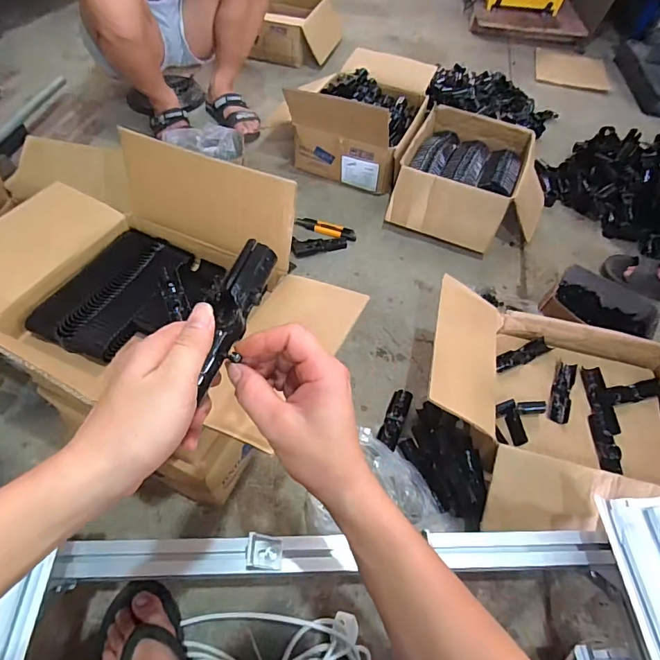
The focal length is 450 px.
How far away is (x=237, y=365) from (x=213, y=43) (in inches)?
51.45

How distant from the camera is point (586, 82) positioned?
5.833 feet

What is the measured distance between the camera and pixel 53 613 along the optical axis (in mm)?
616

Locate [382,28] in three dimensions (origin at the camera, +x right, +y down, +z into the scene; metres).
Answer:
(0.234, -1.350, 1.995)

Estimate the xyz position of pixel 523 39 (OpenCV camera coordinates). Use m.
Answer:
(0.888, -1.338, 2.052)

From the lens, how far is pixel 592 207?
1.252 meters

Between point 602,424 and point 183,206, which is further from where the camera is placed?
point 602,424

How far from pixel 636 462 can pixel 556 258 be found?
1.911ft

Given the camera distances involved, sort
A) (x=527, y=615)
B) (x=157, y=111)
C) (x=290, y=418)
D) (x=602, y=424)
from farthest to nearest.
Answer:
(x=157, y=111)
(x=602, y=424)
(x=527, y=615)
(x=290, y=418)

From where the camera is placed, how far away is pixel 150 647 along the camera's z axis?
532 millimetres

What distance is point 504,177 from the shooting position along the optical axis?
3.978 ft

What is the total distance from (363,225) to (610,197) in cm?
71.5

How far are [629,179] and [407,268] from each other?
0.722 meters

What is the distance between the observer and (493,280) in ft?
3.554

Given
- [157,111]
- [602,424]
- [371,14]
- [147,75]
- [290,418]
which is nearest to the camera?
[290,418]

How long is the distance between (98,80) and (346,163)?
3.067 feet

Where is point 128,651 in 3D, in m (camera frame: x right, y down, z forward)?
(-0.242, 0.386, 0.536)

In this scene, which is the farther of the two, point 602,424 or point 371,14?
point 371,14

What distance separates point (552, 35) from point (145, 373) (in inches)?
96.72

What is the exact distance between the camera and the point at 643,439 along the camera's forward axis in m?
0.763

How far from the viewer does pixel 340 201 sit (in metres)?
1.169

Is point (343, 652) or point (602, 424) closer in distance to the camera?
point (343, 652)

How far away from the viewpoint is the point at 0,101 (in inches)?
55.24
